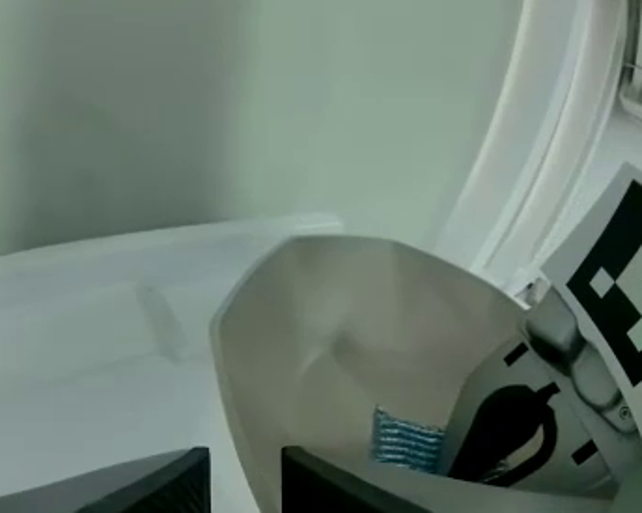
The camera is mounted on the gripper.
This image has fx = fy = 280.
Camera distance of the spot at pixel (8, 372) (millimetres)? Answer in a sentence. The distance from the camera to the spot at pixel (8, 372) comes out to 109 millimetres.
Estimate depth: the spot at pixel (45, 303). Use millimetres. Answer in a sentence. From the viewpoint of this photo, the spot at pixel (45, 303) is 158 millimetres away.
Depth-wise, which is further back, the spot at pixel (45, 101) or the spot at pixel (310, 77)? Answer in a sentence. Of the spot at pixel (45, 101) and the spot at pixel (310, 77), the one sitting further away is the spot at pixel (310, 77).
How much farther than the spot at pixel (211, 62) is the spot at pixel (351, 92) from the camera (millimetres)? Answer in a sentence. The offset in depth of the spot at pixel (351, 92) relative to the spot at pixel (211, 62) is 160 millimetres.
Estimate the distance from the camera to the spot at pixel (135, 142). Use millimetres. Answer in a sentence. From the lens, the spot at pixel (135, 142) is about 283 millimetres away.
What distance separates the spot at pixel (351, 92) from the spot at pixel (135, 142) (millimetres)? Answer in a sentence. From the spot at pixel (351, 92) to the spot at pixel (135, 142) it is 346 millimetres.
